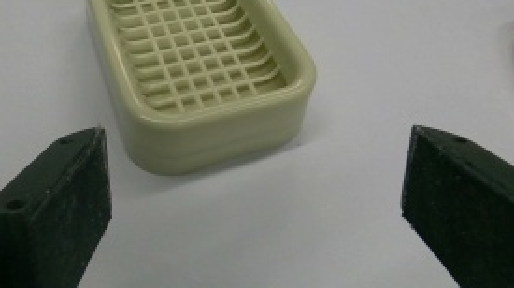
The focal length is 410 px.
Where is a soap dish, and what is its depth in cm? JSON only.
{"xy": [197, 49], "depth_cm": 20.1}
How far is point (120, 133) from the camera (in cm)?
18.4
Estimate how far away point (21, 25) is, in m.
0.222
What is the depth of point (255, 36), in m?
0.207
